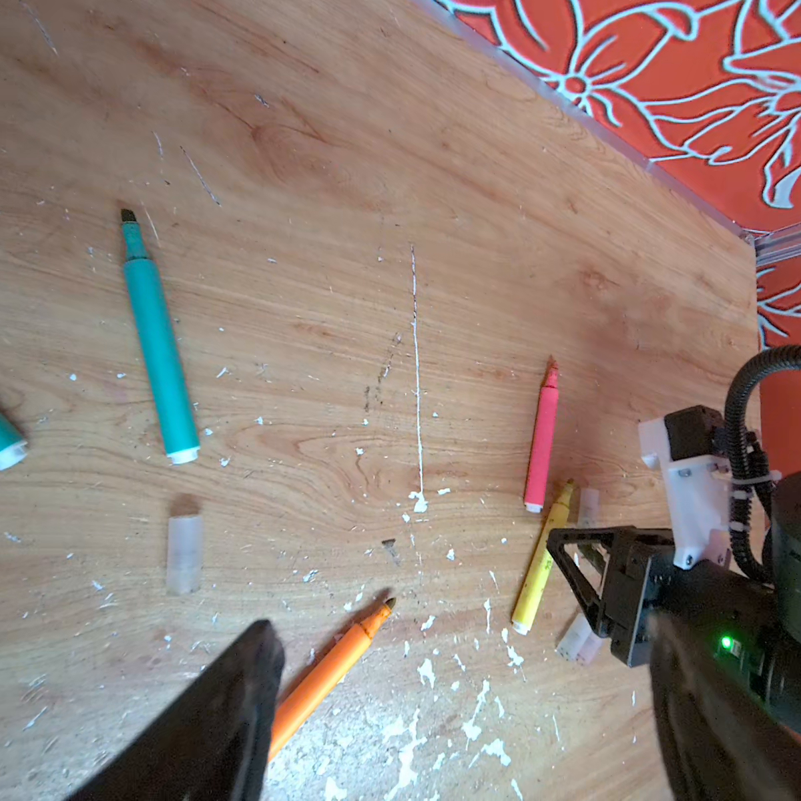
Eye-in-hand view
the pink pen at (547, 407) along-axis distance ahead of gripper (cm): 27.4
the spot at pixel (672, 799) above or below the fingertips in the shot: below
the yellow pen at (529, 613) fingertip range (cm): 29.3
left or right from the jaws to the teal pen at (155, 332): left
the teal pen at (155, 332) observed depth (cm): 22.8
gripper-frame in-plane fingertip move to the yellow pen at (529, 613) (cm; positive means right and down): [6.0, 22.2]
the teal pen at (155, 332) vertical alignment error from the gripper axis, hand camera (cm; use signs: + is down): -0.8
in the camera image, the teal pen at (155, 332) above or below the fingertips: above
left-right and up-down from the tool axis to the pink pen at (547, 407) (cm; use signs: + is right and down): [8.1, 10.1]
